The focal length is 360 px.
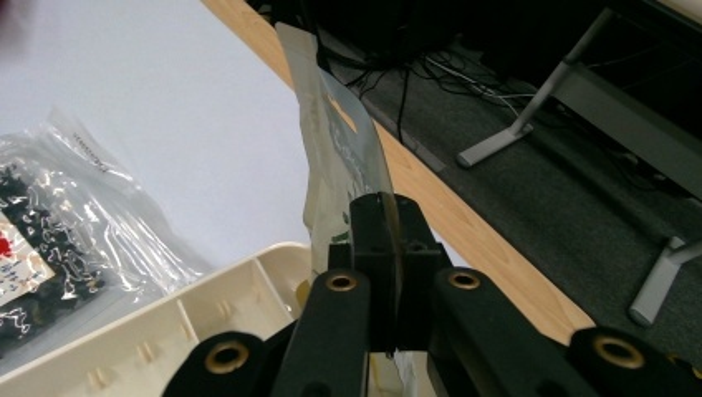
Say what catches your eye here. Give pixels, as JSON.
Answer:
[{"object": "pouch", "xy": [335, 156]}]

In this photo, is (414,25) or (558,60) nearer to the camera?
(414,25)

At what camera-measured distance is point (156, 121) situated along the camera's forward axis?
1.126 ft

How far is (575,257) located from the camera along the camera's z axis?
1316mm

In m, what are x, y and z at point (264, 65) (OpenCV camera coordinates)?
(-0.104, -0.161, 0.434)

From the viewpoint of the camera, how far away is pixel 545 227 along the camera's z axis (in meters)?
1.370

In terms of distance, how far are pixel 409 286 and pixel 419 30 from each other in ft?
5.791

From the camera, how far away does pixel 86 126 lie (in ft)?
1.053

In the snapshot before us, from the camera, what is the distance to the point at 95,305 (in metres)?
0.232

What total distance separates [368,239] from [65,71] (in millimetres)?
416

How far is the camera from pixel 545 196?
147.3 centimetres

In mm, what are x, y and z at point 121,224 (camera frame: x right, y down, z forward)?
(-173, 19, 270)

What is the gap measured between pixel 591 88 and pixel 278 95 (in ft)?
4.544

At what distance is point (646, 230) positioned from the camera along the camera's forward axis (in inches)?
58.83

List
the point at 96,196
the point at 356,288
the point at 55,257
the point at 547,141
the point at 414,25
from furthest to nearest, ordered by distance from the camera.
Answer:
the point at 547,141
the point at 414,25
the point at 96,196
the point at 55,257
the point at 356,288

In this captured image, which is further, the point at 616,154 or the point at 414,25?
the point at 616,154

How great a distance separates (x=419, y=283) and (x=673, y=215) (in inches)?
82.12

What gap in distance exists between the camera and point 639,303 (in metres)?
1.197
